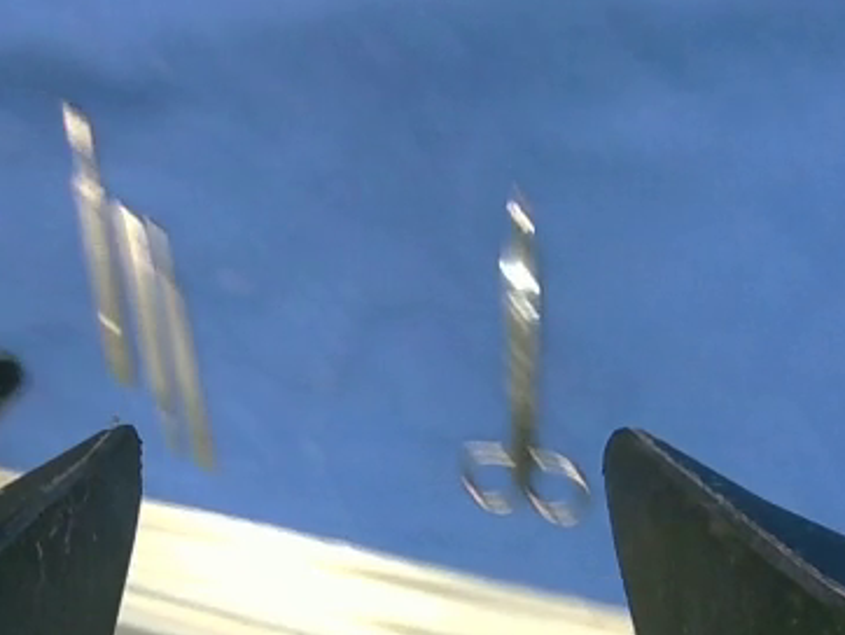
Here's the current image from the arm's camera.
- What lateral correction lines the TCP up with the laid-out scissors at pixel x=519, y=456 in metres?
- For the laid-out scissors at pixel x=519, y=456: 0.058 meters right.
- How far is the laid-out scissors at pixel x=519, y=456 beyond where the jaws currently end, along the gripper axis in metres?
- Roughly 0.120 meters ahead of the tips.
